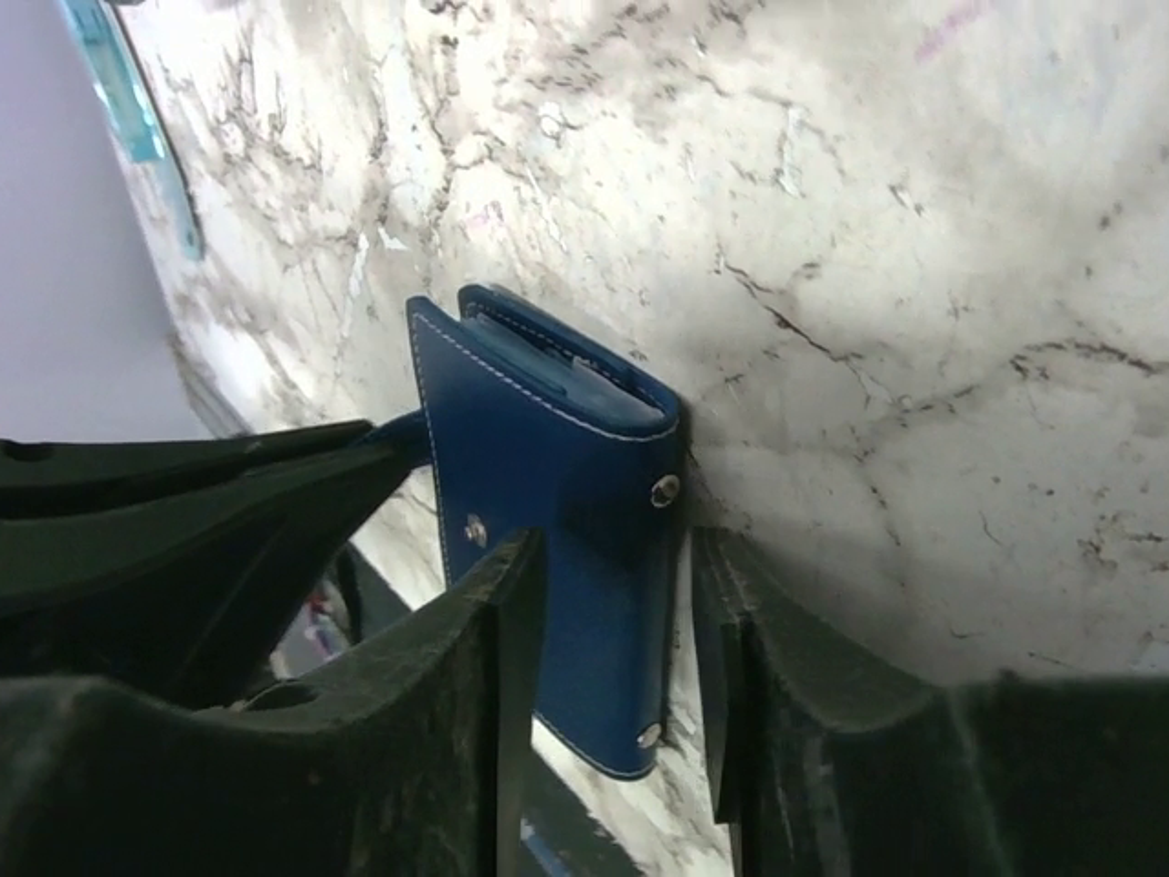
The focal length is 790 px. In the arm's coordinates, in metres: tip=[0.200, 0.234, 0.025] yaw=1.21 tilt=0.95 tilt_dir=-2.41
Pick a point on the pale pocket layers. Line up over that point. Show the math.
Pale pocket layers: pixel (570, 371)
Spot straight below the gripper: (628, 538)
Error right in the picture ~ -0.023 m
Error up in the picture ~ 0.025 m
Picture right, in the arm's axes = (cos(yaw), sin(yaw)) = (cos(1.21), sin(1.21)) = (0.353, 0.936)
Picture up, in the arm's axes = (-sin(yaw), cos(yaw)) = (-0.936, 0.353)
Move = error right * picture right + error up * picture up = -0.023 * (0.353, 0.936) + 0.025 * (-0.936, 0.353) = (-0.032, -0.013) m
Goal = tip + move = (0.200, 0.234) + (-0.032, -0.013) = (0.168, 0.221) m
Distance to move = sqrt((-0.032)**2 + (-0.013)**2) = 0.035 m
Already lined up (within 0.02 m)? 0.035 >= 0.02, so no
